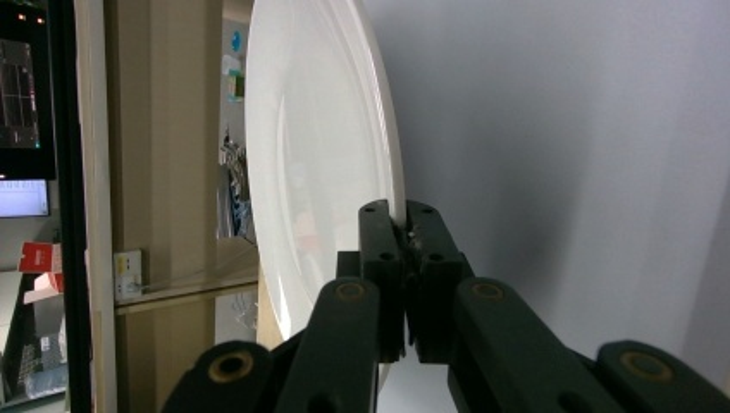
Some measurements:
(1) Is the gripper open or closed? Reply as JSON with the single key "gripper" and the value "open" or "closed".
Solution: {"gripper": "closed"}
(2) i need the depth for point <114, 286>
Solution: 1213 millimetres
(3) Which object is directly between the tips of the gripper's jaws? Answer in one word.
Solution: Plate
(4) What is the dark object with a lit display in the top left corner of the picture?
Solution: A monitor or screen
